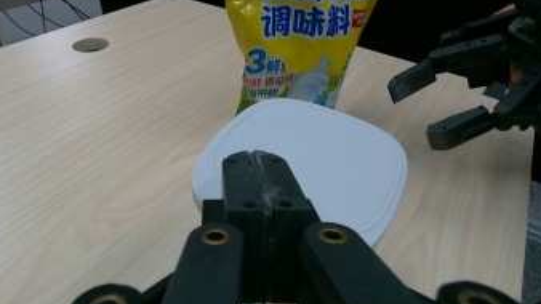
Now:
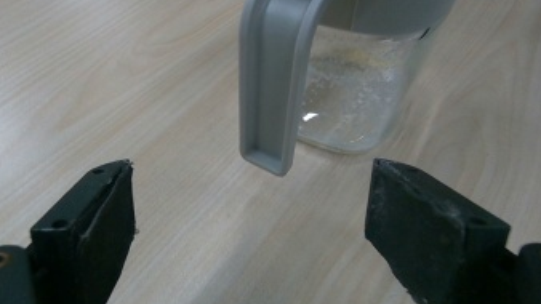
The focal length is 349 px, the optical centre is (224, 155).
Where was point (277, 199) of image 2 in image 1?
out of view
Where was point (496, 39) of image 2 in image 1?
[410, 230]
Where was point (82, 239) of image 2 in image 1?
on the gripper
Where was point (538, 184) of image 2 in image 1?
out of view
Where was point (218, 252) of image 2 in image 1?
out of view
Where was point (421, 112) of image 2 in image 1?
out of view
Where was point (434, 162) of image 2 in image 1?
out of view
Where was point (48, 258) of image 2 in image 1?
on the gripper
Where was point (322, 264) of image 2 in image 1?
out of view
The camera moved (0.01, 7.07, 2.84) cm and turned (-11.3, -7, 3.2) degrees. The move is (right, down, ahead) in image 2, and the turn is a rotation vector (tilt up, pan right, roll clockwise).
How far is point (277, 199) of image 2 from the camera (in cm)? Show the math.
Match in image 1: out of view, so can't triangulate
Estimated depth ≈ 15.9 cm
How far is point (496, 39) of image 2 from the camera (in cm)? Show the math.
Match in image 1: (410, 230)
Lens distortion: small
Without the rotation = (410, 230) rotated by (11.3, 7, -3.2) degrees = (467, 151)
Shift in y = 151 - 39 = 112 px
Pixels from centre = 151 - 155 = -4 px
Depth = (focal length × move down - pixels from centre × move ahead) / shift = (349 × 7.07 - (-4) × 2.84) / 112 = (2467.43 - (-11.36)) / 112 = 2478.79 / 112 = 22.1 cm
